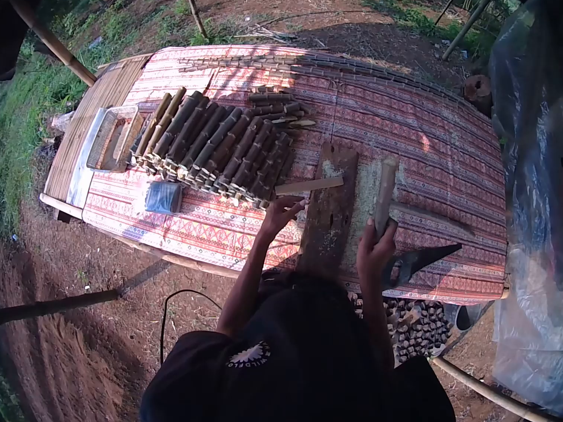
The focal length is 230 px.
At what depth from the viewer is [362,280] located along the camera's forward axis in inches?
16.60

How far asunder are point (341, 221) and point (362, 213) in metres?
0.081

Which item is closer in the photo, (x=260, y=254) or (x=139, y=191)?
(x=260, y=254)

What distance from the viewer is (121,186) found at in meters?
0.738

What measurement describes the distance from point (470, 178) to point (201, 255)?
1072 millimetres

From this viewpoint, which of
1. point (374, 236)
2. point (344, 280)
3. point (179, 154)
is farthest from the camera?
point (344, 280)

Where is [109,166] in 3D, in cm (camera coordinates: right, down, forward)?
(-73.7, -19.3, 75.9)

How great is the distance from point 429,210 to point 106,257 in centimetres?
222.7

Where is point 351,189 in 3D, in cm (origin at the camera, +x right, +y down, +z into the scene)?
(21.6, -6.7, 67.9)

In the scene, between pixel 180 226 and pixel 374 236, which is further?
pixel 180 226

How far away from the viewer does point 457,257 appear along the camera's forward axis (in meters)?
0.651

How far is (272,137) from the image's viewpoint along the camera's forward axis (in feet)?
2.066

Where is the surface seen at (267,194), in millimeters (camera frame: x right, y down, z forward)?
(-41, -48, 662)

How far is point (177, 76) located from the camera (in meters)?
0.815

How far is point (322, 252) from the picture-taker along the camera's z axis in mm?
648

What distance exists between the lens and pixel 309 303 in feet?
1.350

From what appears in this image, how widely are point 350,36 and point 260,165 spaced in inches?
102.21

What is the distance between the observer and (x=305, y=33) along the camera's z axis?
201.9 centimetres

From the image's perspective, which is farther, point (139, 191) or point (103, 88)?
point (103, 88)

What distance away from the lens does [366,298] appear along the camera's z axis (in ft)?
1.363

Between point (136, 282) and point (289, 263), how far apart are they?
4.784 ft

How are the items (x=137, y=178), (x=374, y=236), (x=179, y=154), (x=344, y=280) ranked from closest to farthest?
(x=374, y=236) < (x=179, y=154) < (x=344, y=280) < (x=137, y=178)

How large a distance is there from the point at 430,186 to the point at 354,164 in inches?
12.20
